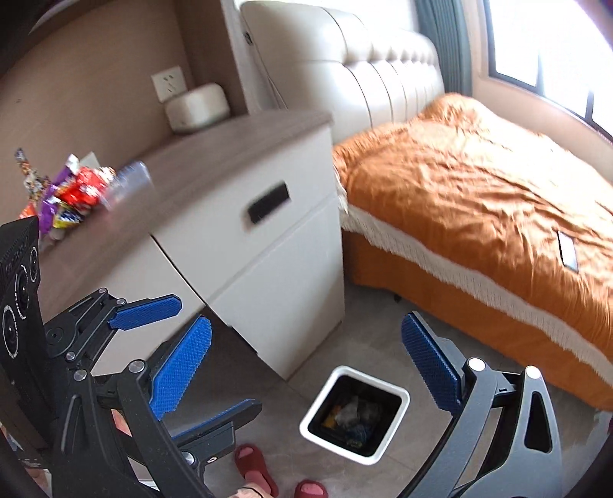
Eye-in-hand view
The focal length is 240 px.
**Question:** Say which is nearer to the lens: the cream box located at (197,105) or the orange bed located at (479,184).
**Answer:** cream box

**Question:** Do you think the dark drawer handle located at (268,207) or the white square bin located at (369,377) is closer to the camera?
**Answer:** dark drawer handle

**Question:** What depth does the camera see pixel (346,232) at? (Unit: mm) Digits only.
**Answer:** 746

